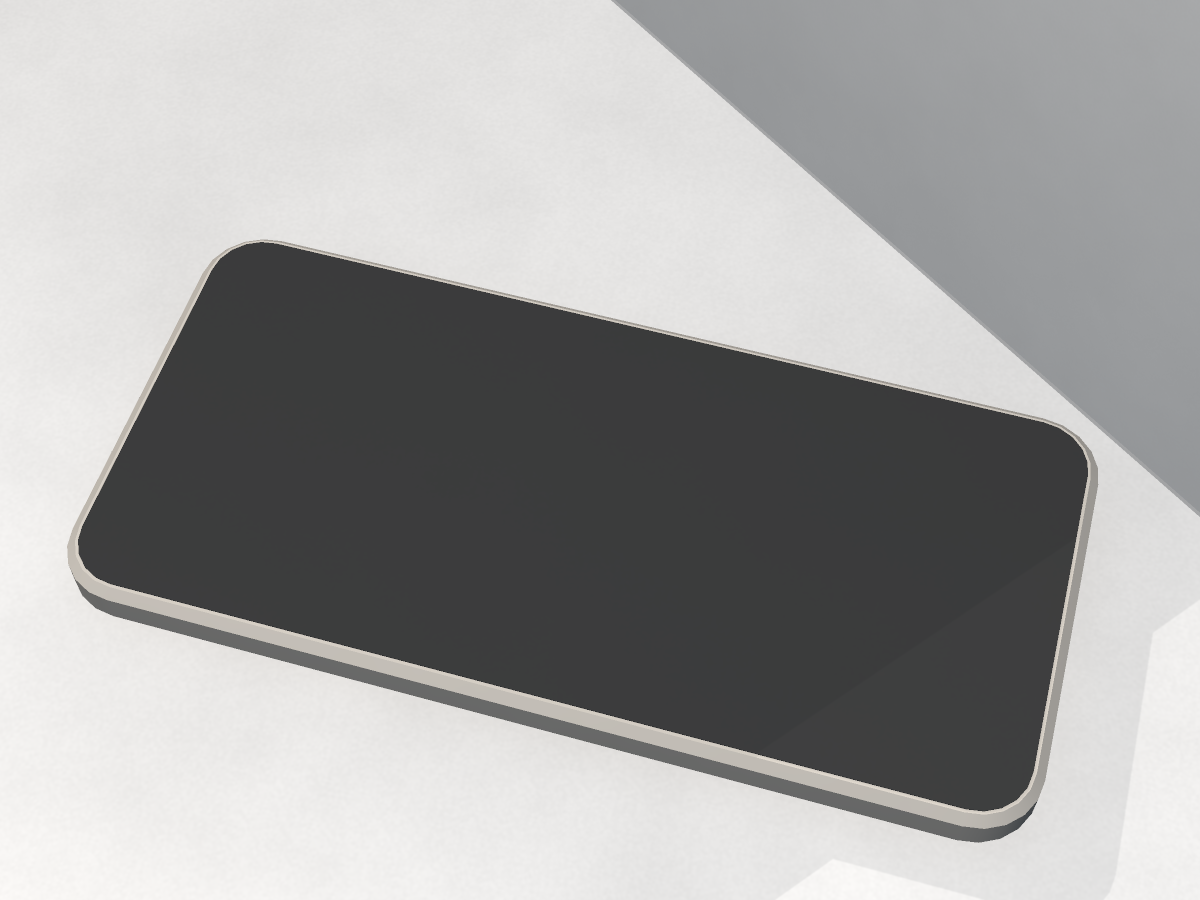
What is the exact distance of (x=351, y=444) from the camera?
12.65 inches

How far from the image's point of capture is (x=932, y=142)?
786 mm

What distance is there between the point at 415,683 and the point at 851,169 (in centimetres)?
57.9

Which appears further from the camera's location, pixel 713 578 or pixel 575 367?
pixel 575 367

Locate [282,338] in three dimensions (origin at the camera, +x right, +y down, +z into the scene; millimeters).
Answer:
(-52, -18, 333)

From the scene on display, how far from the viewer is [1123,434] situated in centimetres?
78.8

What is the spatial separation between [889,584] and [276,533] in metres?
0.095

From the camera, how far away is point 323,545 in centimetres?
31.1

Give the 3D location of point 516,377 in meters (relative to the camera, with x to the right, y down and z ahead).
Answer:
(-0.014, -0.012, 0.329)

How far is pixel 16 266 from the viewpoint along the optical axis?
0.352 m

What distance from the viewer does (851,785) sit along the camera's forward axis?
0.290 m

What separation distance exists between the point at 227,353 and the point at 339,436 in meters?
0.025

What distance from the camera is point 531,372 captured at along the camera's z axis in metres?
0.329

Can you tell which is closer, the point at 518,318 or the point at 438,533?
the point at 438,533

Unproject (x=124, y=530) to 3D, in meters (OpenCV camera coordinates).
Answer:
(-0.074, 0.012, 0.312)

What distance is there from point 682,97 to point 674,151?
0.044 feet

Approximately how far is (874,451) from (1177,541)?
5.0 centimetres

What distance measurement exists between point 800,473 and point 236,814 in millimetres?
101

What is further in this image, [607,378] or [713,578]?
[607,378]

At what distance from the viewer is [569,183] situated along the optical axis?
363mm

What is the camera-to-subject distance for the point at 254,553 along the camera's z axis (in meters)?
0.310
